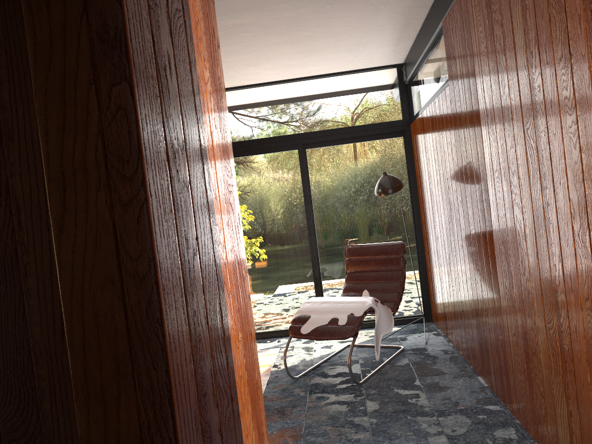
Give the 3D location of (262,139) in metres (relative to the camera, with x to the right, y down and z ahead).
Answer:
(-0.34, -0.84, 5.17)

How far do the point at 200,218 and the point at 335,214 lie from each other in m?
4.21

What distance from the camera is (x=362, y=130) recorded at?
5.08 m

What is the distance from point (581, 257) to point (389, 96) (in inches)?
140

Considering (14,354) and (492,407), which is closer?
(14,354)

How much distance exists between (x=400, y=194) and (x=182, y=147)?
14.4 ft

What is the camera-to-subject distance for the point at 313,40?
405 cm

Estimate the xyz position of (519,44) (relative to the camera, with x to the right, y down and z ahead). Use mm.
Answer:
(930, -740, 2134)

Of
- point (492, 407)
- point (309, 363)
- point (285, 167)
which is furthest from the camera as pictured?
point (285, 167)

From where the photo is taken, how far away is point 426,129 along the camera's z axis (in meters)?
4.29

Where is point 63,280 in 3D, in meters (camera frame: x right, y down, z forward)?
(-0.34, 0.09, 0.76)

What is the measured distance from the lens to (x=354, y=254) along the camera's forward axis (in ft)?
15.4

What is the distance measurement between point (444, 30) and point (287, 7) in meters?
1.03

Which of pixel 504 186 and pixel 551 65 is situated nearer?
pixel 551 65

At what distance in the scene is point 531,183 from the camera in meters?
2.18

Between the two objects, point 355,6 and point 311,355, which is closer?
point 355,6

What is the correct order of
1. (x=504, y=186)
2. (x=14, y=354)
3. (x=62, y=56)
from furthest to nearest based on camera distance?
(x=504, y=186) > (x=14, y=354) > (x=62, y=56)

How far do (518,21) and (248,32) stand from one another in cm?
209

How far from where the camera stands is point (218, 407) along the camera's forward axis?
100 cm

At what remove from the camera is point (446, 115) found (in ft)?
11.6

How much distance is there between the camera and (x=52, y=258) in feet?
4.53

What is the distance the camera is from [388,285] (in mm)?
4418

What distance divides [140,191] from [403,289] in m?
3.83
